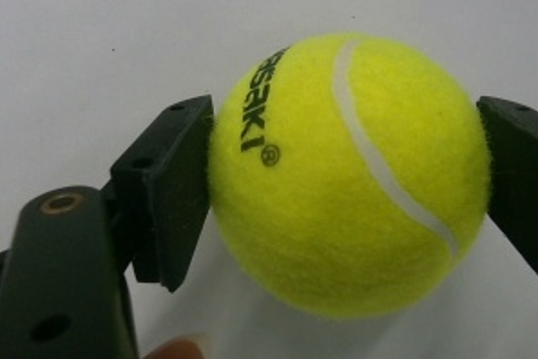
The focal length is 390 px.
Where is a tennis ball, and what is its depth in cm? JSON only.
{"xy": [348, 153], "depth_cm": 6.0}
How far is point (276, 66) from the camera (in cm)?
7.4
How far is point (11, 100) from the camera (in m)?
0.124
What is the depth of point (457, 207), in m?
0.068
